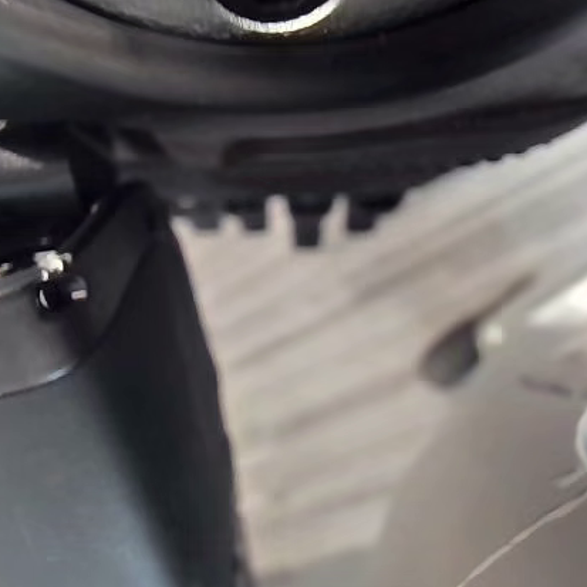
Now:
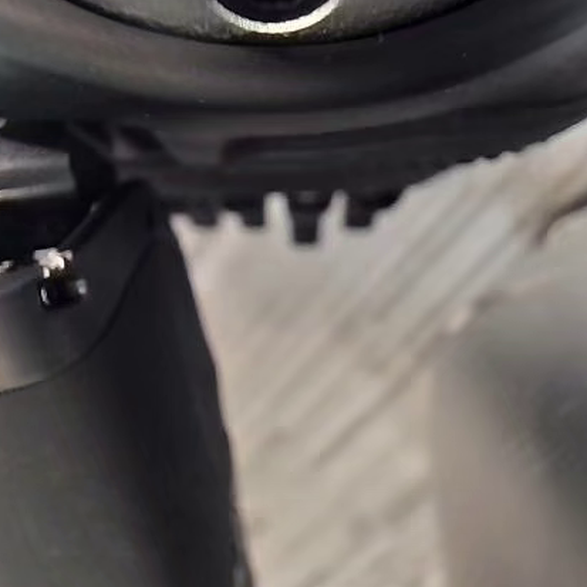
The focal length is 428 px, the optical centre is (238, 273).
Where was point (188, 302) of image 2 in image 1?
on the gripper
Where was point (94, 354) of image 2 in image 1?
on the gripper
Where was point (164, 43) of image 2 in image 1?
moved
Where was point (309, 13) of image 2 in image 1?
moved
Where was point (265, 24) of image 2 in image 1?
moved
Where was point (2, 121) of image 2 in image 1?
on the gripper
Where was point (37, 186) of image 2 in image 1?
moved
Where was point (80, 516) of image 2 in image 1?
moved
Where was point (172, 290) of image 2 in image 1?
on the gripper
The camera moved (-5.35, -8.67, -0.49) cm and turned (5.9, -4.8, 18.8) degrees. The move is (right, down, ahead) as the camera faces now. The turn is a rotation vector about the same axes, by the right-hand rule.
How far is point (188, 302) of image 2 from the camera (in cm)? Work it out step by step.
In image 1: it moves with the camera, so can't triangulate
Depth by eye ≈ 7.7 cm
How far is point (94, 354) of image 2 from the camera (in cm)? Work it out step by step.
In image 1: it moves with the camera, so can't triangulate
Depth by eye ≈ 5.6 cm
